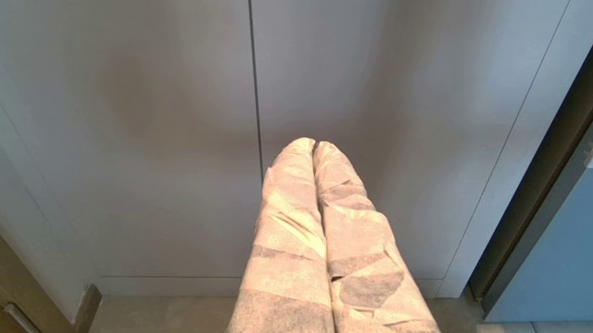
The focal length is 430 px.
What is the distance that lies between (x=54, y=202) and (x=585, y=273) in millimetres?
1202

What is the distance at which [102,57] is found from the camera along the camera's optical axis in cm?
69.0

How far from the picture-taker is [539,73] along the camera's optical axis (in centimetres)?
73.6

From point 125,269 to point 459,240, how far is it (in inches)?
33.83

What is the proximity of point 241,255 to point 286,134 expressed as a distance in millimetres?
403

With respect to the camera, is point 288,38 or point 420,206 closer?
point 288,38

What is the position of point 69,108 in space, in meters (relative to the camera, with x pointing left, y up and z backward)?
(0.404, 0.105, -0.758)

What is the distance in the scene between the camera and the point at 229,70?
2.348 feet

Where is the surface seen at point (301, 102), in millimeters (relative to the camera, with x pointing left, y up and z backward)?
(-7, 112, -765)

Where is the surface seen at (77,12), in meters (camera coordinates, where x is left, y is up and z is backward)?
(0.327, 0.229, -0.637)

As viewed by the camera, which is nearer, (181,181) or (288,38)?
(288,38)

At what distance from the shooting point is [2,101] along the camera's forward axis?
2.426 ft

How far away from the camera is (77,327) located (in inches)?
43.62

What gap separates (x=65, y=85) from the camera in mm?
723

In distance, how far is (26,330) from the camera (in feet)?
2.91

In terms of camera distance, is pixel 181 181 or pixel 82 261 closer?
pixel 181 181

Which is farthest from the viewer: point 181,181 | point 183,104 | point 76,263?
point 76,263

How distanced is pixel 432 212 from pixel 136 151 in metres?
0.64

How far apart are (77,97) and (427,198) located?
0.72m

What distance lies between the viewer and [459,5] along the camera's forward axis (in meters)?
0.65

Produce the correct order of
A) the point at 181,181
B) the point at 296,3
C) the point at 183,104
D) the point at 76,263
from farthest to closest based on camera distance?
1. the point at 76,263
2. the point at 181,181
3. the point at 183,104
4. the point at 296,3

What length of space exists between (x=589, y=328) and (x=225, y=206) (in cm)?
102.1

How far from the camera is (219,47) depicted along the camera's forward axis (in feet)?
2.25
